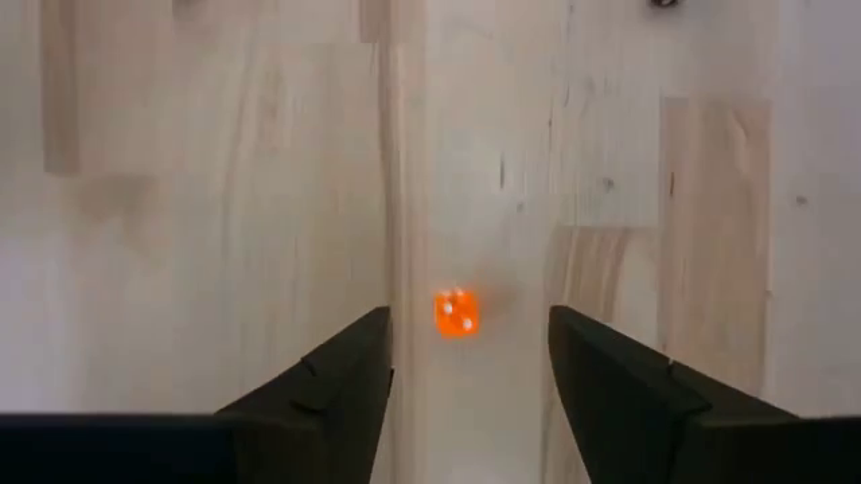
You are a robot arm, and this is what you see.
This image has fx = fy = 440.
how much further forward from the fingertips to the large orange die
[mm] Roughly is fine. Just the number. 41
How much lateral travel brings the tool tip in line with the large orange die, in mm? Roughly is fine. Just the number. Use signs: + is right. -3
